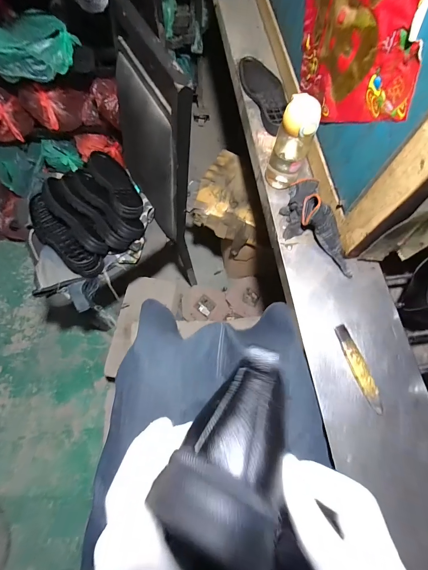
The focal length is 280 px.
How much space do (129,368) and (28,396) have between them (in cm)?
99.4

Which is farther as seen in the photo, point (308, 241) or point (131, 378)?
point (308, 241)

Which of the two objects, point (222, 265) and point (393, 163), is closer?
point (393, 163)

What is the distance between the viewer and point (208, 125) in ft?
5.464

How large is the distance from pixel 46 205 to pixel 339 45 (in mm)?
818

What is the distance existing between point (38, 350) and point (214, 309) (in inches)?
30.20

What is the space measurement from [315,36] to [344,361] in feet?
2.222

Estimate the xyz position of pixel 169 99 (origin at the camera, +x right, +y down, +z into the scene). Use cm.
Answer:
(-8.6, -36.4, 54.0)

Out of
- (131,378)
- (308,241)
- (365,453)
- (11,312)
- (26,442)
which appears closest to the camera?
(131,378)

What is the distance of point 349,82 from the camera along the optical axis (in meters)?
0.496

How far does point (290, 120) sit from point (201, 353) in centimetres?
44.1

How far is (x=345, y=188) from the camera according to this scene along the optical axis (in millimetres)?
559

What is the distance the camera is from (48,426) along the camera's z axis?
3.565 feet

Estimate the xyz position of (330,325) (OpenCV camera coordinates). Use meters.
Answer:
(0.235, 0.082, 0.556)

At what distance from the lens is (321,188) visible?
639 millimetres

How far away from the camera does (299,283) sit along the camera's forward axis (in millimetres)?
595

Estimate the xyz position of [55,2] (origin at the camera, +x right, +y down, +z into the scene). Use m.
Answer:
(-0.669, -1.196, 1.170)

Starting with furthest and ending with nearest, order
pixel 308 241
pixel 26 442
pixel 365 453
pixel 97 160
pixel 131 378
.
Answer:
1. pixel 26 442
2. pixel 97 160
3. pixel 308 241
4. pixel 365 453
5. pixel 131 378

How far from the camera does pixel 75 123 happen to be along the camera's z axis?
1149 millimetres

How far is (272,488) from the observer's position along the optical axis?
182 mm

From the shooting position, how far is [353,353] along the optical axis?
20.74 inches

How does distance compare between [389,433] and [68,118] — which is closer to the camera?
[389,433]

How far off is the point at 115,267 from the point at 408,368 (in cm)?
80.0
